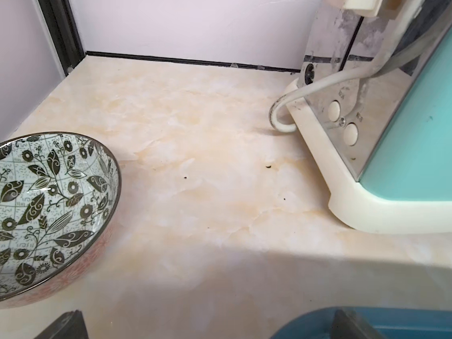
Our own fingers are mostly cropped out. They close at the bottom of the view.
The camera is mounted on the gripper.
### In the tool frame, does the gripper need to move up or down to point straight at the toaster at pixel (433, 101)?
up

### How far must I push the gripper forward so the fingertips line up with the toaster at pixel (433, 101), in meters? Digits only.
0.080

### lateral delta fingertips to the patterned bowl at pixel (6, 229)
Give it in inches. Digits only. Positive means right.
-5.6

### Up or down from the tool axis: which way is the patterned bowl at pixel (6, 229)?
down

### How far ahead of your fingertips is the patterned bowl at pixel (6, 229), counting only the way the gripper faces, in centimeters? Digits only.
9.3

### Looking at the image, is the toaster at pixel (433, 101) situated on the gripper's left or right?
right

